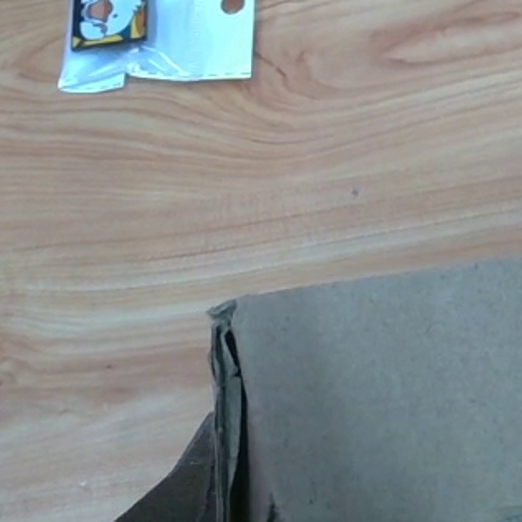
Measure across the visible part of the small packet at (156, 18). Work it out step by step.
Actual span ≈ 6.0 cm
Opposite edges: (70, 18), (253, 18)
Apparent span = 253 - 70 = 183 px
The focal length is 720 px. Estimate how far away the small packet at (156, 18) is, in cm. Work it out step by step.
Distance = focal length × actual span / apparent span = 720 × 6.0 / 183 = 23.6 cm
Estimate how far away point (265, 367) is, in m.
0.076
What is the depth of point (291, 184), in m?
0.226
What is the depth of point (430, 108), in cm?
23.0
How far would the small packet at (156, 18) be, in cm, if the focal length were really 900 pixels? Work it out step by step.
Distance = focal length × actual span / apparent span = 900 × 6.0 / 183 = 29.5 cm
